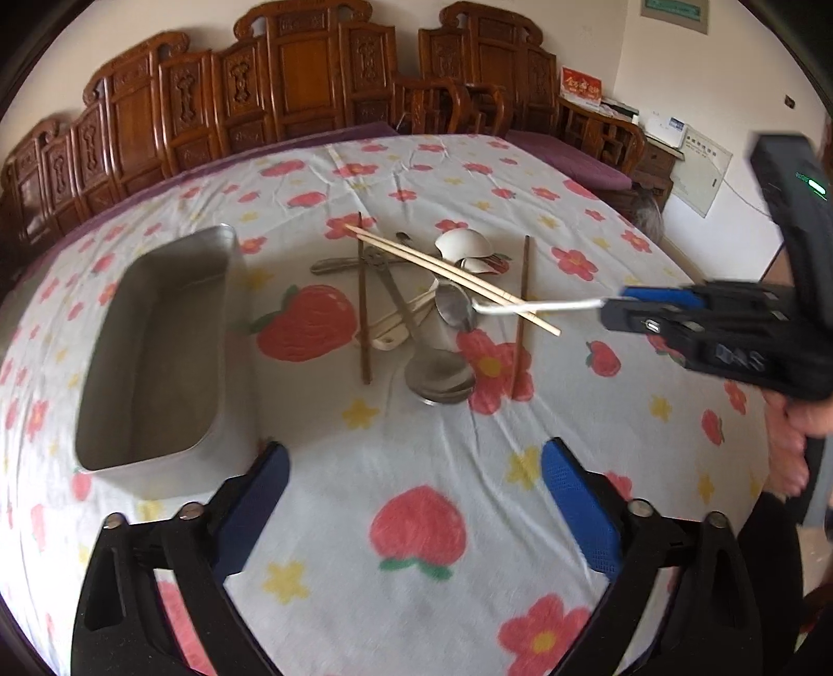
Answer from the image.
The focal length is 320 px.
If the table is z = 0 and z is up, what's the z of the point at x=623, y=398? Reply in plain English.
It's 0.0 centimeters up.
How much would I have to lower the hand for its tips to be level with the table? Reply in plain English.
I'd estimate 5.0 centimeters.
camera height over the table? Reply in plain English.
It's 17.5 centimeters up.
